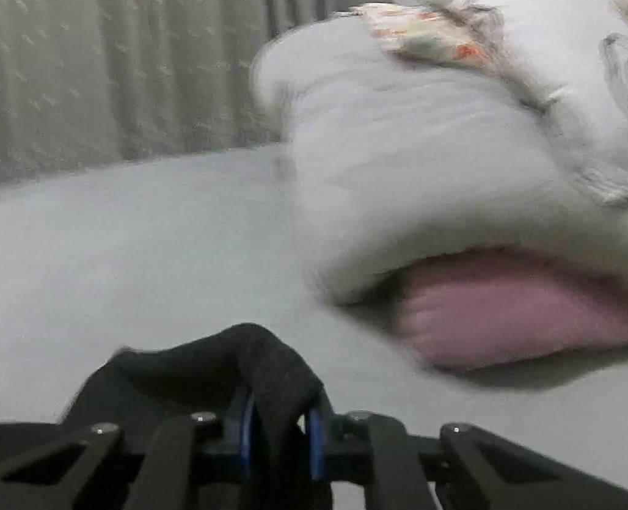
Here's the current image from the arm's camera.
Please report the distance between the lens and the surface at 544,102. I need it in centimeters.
Roughly 34.0 cm.
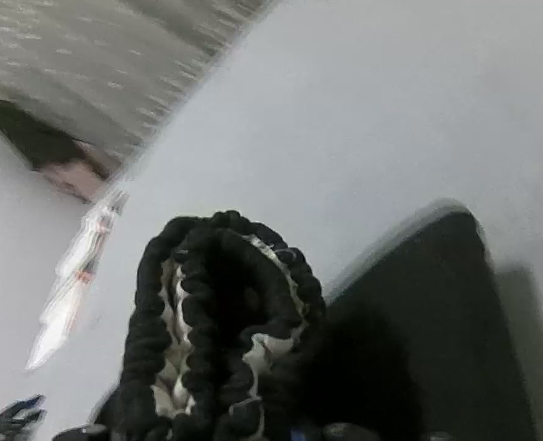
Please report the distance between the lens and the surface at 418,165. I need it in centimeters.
Roughly 30.4 cm.
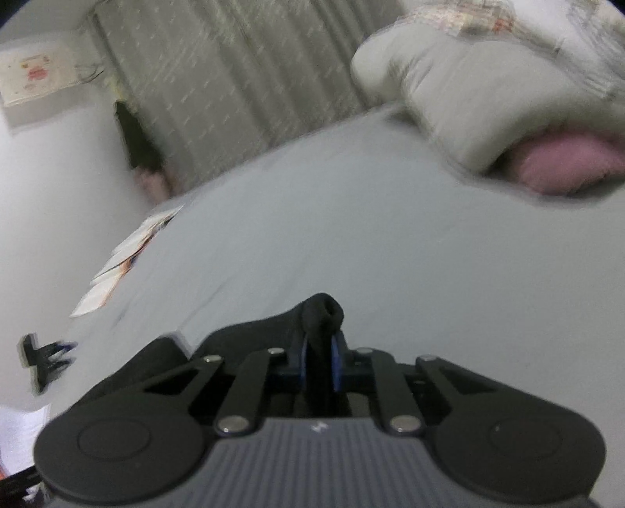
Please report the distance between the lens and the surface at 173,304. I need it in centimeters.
Roughly 50.3 cm.
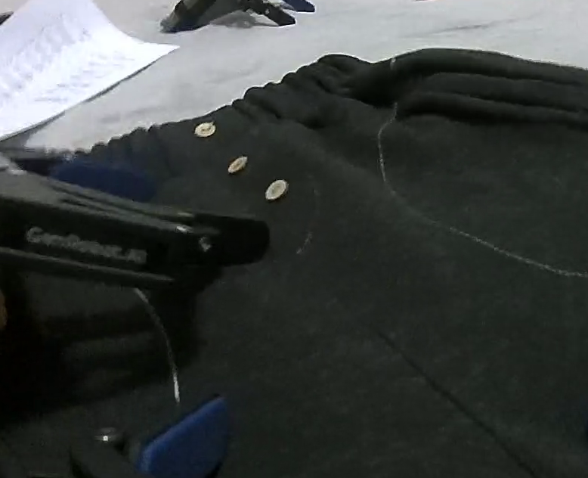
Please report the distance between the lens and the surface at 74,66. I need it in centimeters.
Roughly 59.4 cm.
